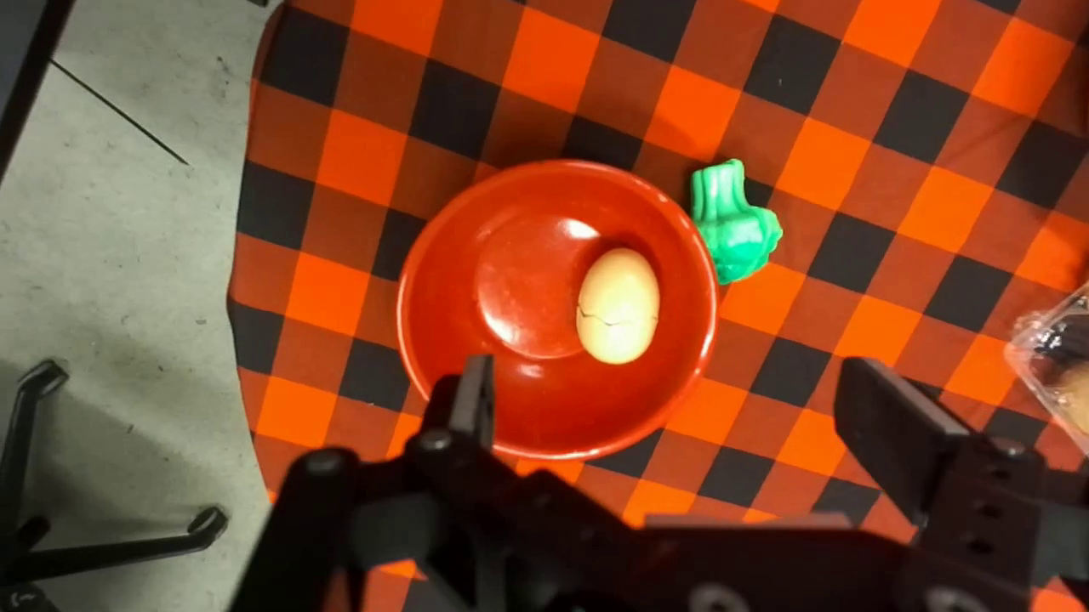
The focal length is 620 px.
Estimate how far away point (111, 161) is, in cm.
103.2
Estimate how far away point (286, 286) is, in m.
0.361
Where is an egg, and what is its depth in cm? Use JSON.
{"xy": [618, 307], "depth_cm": 32.9}
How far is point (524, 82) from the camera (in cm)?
33.0
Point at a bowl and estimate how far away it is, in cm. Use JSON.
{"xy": [527, 280], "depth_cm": 36.6}
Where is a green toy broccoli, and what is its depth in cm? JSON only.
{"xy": [732, 224], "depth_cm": 31.3}
